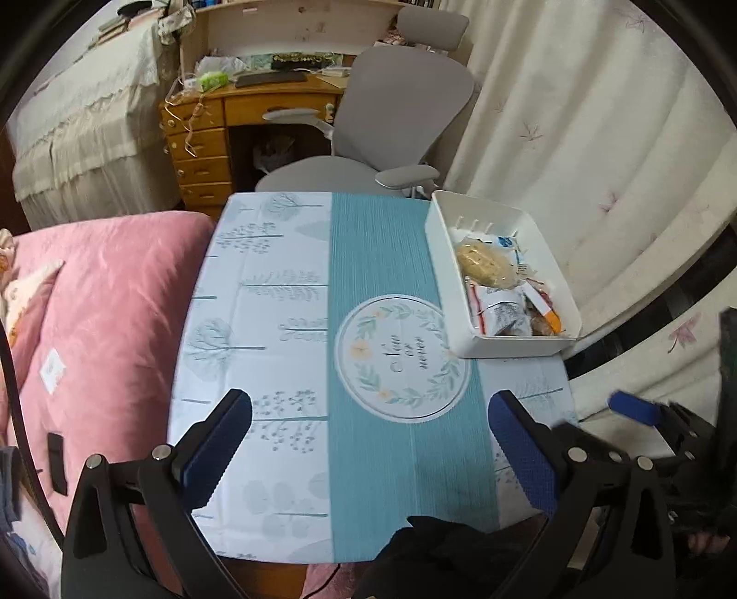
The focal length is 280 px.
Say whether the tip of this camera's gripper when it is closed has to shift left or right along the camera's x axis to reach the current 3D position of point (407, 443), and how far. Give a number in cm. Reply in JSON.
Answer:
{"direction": "right", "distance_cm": 5.6}

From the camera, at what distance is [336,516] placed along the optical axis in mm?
285

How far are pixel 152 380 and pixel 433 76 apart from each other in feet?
3.73

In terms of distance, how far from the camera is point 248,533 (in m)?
0.25

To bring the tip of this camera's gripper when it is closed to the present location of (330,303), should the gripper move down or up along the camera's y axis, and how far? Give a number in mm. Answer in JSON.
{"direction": "up", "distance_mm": 50}

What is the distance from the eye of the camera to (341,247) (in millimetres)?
509

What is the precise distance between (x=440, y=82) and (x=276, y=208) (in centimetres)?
64.7

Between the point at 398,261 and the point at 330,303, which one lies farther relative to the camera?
the point at 398,261

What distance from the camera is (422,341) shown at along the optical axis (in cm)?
43.2

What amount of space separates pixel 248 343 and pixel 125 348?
0.37 metres

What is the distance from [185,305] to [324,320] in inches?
18.41

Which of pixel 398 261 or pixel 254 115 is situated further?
pixel 254 115

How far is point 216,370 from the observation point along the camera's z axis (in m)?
0.36

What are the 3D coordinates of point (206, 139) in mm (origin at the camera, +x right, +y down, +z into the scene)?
(-744, -807, 987)

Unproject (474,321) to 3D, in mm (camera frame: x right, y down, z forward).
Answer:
(155, 13, 387)

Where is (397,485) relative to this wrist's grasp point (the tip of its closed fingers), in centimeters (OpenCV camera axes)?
(4.0, 18.6, 18.5)

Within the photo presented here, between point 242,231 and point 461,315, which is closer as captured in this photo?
point 461,315

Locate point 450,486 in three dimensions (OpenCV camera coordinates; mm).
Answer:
(114, 234, 321)

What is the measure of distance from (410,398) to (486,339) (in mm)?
133

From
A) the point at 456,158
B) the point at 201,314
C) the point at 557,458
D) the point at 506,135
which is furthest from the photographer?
the point at 456,158

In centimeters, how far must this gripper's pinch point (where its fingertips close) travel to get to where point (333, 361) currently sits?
27.0

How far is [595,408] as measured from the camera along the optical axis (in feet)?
1.16

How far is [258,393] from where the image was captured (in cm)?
35.3

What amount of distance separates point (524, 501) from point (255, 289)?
54.5 centimetres

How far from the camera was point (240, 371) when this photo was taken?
1.193 feet

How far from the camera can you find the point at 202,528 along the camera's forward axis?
238 mm

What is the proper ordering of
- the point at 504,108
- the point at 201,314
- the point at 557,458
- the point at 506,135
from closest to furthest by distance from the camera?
the point at 557,458
the point at 201,314
the point at 504,108
the point at 506,135
